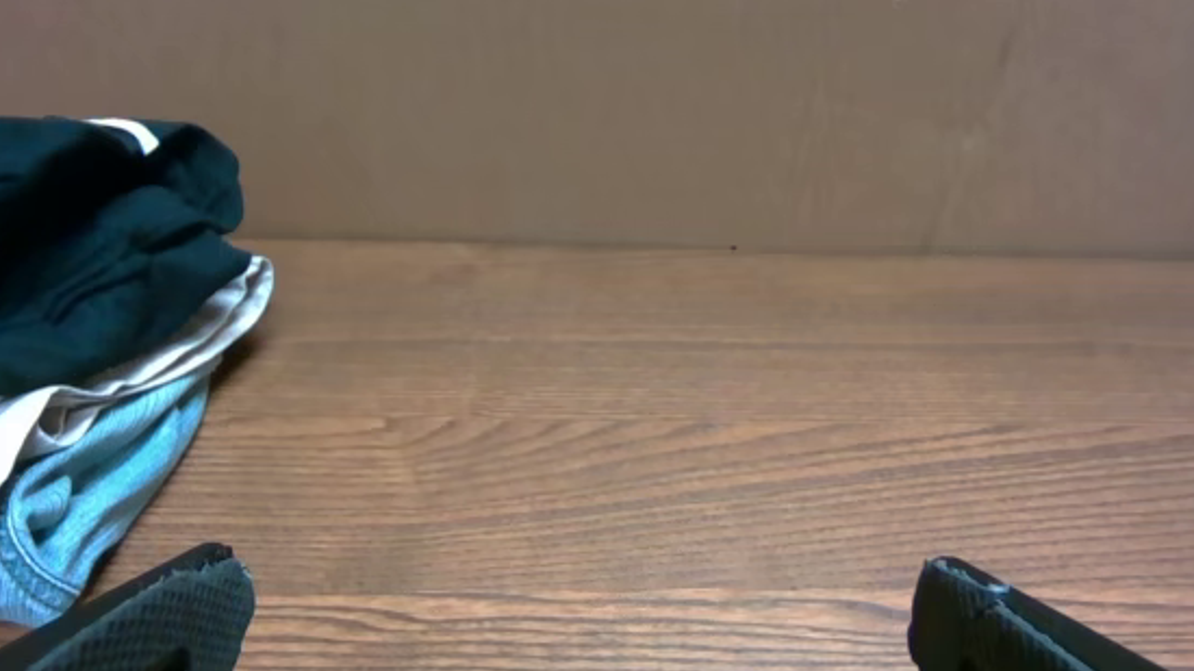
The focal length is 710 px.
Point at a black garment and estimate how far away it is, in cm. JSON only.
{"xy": [61, 255], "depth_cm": 31.1}
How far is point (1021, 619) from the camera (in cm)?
7.4
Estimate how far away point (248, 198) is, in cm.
59.3
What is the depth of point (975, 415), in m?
0.427
